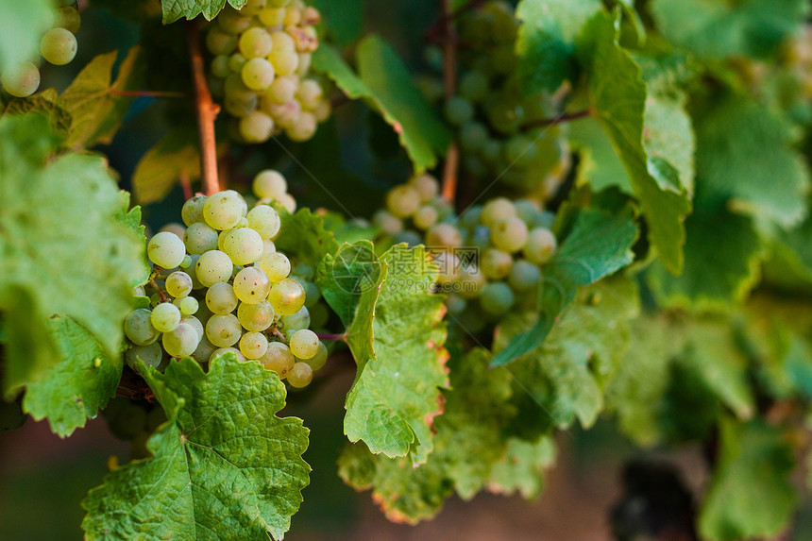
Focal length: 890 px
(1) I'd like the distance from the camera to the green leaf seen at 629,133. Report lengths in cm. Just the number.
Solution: 40.4
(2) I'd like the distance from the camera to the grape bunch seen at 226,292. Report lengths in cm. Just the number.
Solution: 32.8
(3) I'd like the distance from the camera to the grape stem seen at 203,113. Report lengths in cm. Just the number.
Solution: 39.2
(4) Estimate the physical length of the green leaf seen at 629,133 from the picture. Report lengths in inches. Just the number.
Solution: 4.7
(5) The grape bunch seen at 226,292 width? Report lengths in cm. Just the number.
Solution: 7.8
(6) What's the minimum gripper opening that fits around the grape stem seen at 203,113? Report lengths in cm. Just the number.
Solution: 0.9
